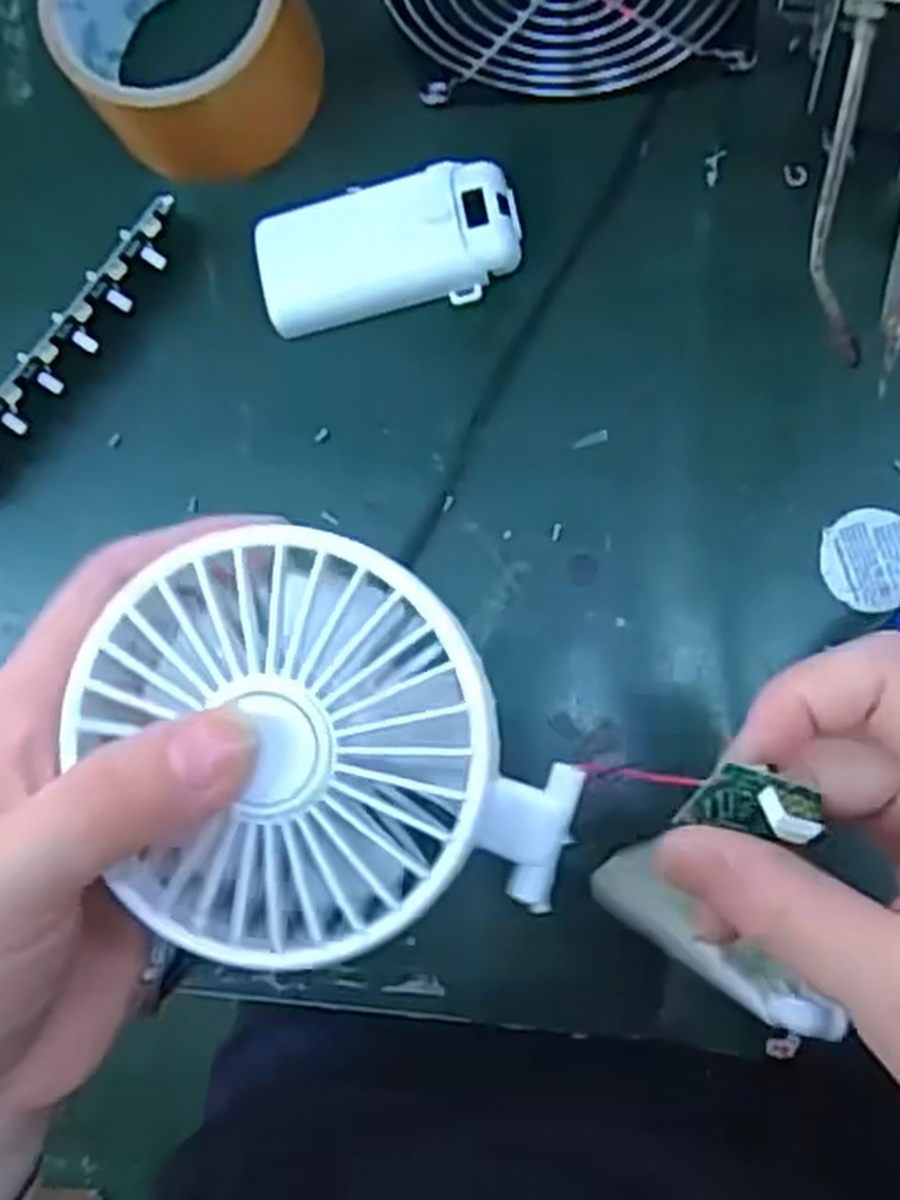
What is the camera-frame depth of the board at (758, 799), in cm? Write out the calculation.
Opposite edges: (682, 806), (824, 830)
Real span across the line of sight ~ 3.2 cm
Apparent span = sqrt((824 - 682)**2 + (830 - 806)**2) = 144 px
Focal length ~ 1030 px
Distance from the camera = focal length * real span / apparent span = 1030 * 3.2 / 144 = 22.9 cm
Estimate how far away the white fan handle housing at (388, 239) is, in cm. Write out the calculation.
Opposite edges: (260, 282), (520, 217)
Real span across the line of sight ~ 9.7 cm
Apparent span = sqrt((520 - 260)**2 + (282 - 217)**2) = 268 px
Distance from the camera = focal length * real span / apparent span = 1030 * 9.7 / 268 = 37.3 cm
